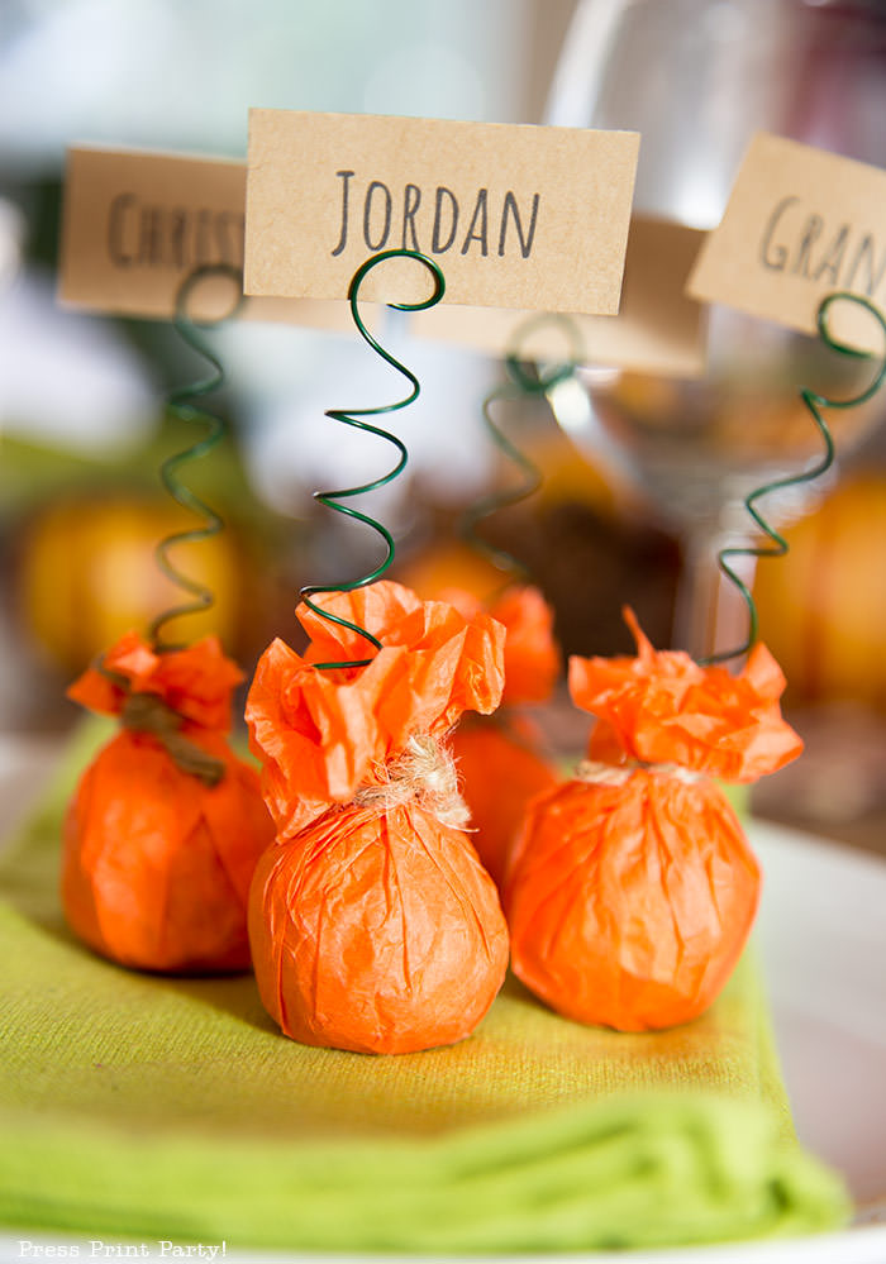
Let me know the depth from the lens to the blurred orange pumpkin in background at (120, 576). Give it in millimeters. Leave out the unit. 643
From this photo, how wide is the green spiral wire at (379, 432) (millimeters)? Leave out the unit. 14
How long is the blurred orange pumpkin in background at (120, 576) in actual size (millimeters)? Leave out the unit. 79
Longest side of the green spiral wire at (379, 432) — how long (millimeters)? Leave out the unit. 68
